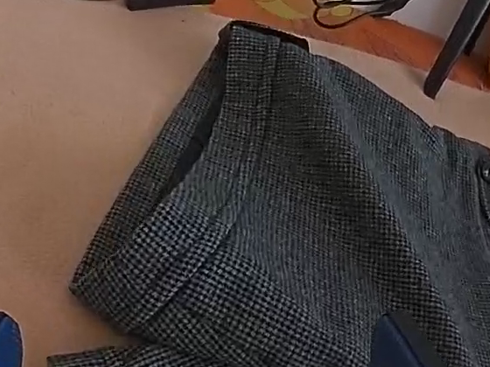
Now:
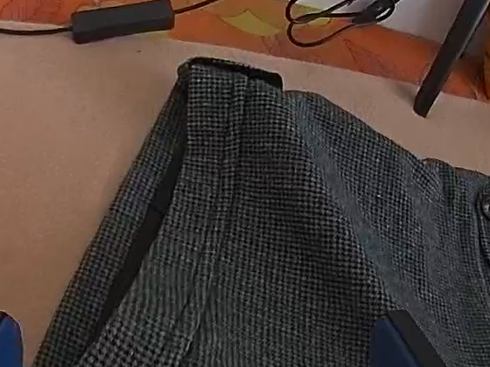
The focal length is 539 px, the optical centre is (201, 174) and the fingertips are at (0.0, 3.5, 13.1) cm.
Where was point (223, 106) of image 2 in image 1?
[258, 61]
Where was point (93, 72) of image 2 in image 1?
[142, 34]
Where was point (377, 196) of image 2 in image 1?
[388, 147]
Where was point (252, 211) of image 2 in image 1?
[281, 146]
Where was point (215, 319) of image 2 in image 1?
[248, 222]
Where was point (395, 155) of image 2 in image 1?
[405, 115]
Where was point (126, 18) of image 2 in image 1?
out of view
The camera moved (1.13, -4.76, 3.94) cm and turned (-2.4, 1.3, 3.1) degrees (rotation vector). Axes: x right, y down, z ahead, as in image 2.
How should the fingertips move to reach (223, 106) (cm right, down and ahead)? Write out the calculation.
Same point in image 1: (258, 61)
Lens distortion: small
Without the rotation = (258, 61) rotated by (2.4, -1.3, -3.1) degrees = (239, 35)
Parallax in y = 35 - 106 = -71 px
Pixels from centre = 35 - 174 = -139 px
Depth = (focal length * move down - pixels from centre * move ahead) / parallax = (539 * (-4.76) - (-139) * 3.94) / (-71) = (-2565.64 - (-547.66)) / (-71) = -2017.98 / (-71) = 28.4 cm
Right of the camera = (x - centre x) * depth / focal length = (223 - 201) * 28.4 / 539 = 1.2 cm
Down from the camera = (y - centre y) * depth / focal length = (106 - 174) * 28.4 / 539 = -3.6 cm
Offset = (right, down, depth) - fingertips = (1.2, -3.6, 28.4) - (0.0, 3.5, 13.1) = (1.2, -7.1, 15.3) cm
Is that point where the fingertips would close? no
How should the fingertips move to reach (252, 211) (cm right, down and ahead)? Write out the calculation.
Same point in image 1: (281, 146)
Lens distortion: small
Without the rotation = (281, 146) rotated by (2.4, -1.3, -3.1) degrees = (267, 119)
Parallax in y = 119 - 211 = -92 px
Pixels from centre = 119 - 174 = -55 px
Depth = (focal length * move down - pixels from centre * move ahead) / parallax = (539 * (-4.76) - (-55) * 3.94) / (-92) = (-2565.64 - (-216.7)) / (-92) = -2348.94 / (-92) = 25.5 cm
Right of the camera = (x - centre x) * depth / focal length = (252 - 201) * 25.5 / 539 = 2.4 cm
Down from the camera = (y - centre y) * depth / focal length = (211 - 174) * 25.5 / 539 = 1.8 cm
Offset = (right, down, depth) - fingertips = (2.4, 1.8, 25.5) - (0.0, 3.5, 13.1) = (2.4, -1.7, 12.4) cm
Is that point where the fingertips would close? no
